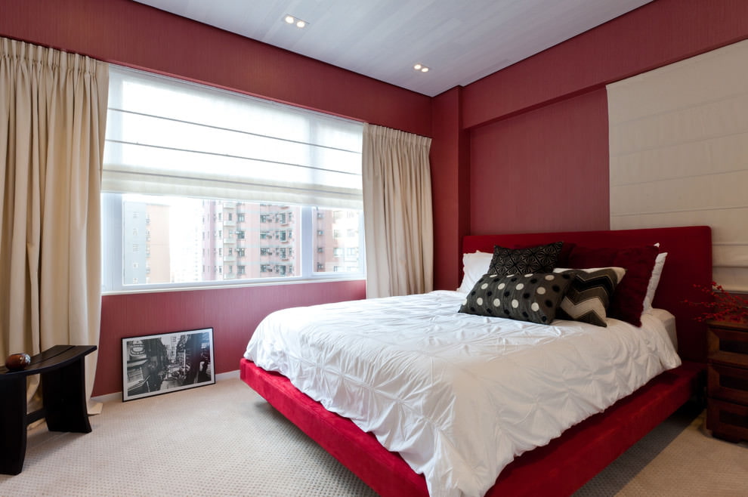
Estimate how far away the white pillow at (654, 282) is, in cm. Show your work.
Edge pixels: (662, 252), (645, 311)
Actual span ≈ 39.2 cm
Span in pixels = √((662 - 645)² + (311 - 252)²) = 61 px
Focal length ≈ 390 px
Depth = focal length · actual span / span in pixels = 390 · 39.2 / 61 = 250.6 cm
